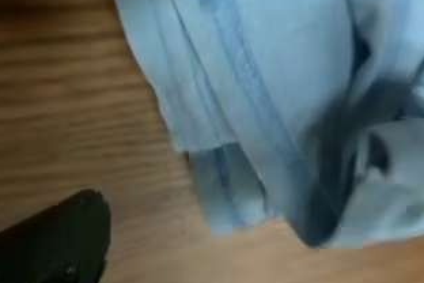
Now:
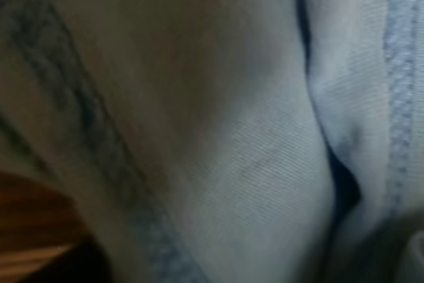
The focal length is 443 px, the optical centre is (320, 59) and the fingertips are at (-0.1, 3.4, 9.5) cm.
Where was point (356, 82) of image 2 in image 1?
out of view
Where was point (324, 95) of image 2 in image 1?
out of view
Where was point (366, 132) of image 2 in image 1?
[378, 17]
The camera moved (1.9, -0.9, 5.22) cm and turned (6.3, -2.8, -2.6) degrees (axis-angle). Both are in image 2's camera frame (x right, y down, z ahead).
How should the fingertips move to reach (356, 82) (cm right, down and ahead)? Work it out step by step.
Match in image 1: out of view, so can't triangulate
Depth by eye ≈ 8.2 cm
Right of the camera = (x - centre x) * depth / focal length = (356 - 320) * 8.2 / 443 = 0.7 cm
Down from the camera = (y - centre y) * depth / focal length = (82 - 59) * 8.2 / 443 = 0.4 cm
From the fingertips = (right, down, depth) - fingertips = (0.7, 0.4, 8.2) - (-0.1, 3.4, 9.5) = (0.8, -3.0, -1.3) cm
Would closing now pinch that exact spot? no
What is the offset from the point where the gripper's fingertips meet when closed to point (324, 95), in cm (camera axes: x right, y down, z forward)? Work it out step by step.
Match in image 1: out of view, so can't triangulate
Depth by eye ≈ 8.3 cm
Right of the camera = (x - centre x) * depth / focal length = (324 - 320) * 8.3 / 443 = 0.1 cm
Down from the camera = (y - centre y) * depth / focal length = (95 - 59) * 8.3 / 443 = 0.7 cm
From the fingertips = (right, down, depth) - fingertips = (0.1, 0.7, 8.3) - (-0.1, 3.4, 9.5) = (0.2, -2.7, -1.2) cm
Would closing now pinch that exact spot? no
